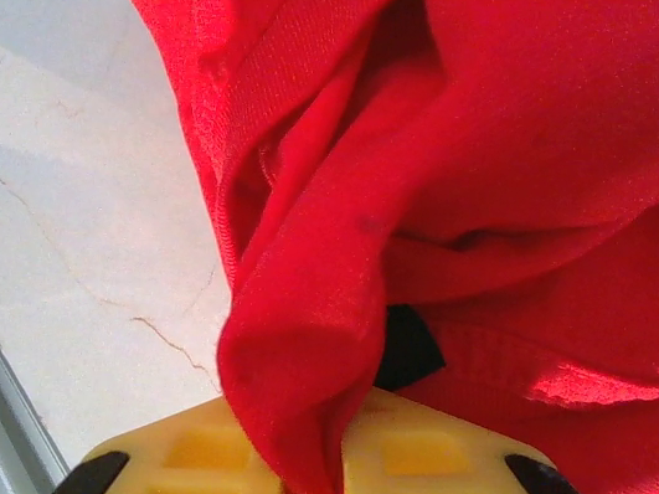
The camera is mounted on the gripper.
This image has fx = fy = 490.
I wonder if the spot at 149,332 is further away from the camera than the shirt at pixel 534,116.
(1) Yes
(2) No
1
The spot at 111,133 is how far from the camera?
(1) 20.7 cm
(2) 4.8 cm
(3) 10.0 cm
1
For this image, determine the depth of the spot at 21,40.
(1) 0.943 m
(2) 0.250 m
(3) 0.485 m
2
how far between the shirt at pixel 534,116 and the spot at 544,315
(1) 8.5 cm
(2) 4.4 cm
2
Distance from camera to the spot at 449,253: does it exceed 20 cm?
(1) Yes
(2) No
2
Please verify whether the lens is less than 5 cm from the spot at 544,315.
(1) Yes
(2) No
2
